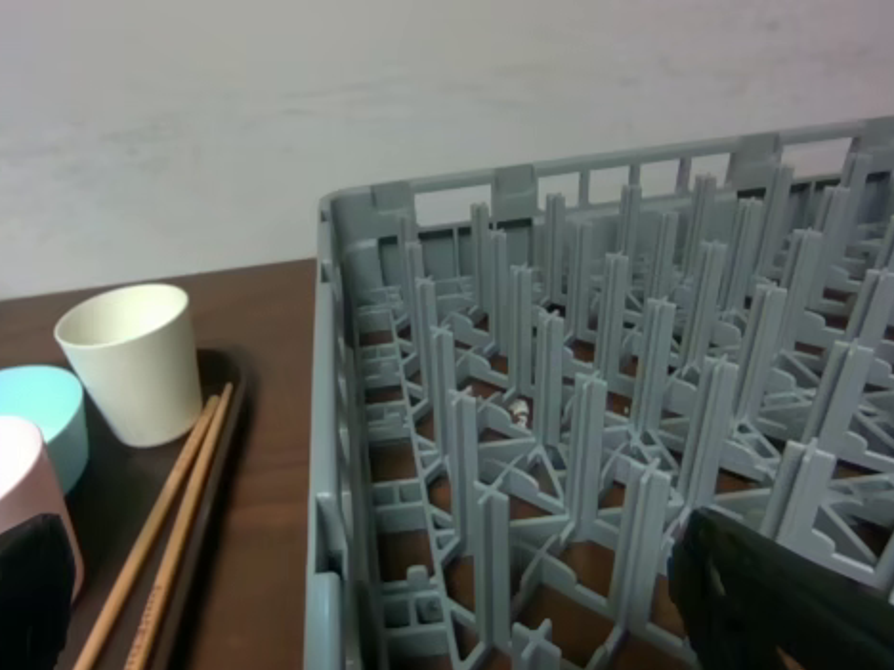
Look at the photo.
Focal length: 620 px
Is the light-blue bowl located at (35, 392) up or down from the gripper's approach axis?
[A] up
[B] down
B

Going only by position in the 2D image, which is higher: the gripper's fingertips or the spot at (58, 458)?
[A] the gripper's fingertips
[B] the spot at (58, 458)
B

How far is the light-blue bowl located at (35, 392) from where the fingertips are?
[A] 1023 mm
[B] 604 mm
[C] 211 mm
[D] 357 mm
D

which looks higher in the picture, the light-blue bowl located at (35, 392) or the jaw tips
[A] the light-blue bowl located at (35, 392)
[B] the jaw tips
A

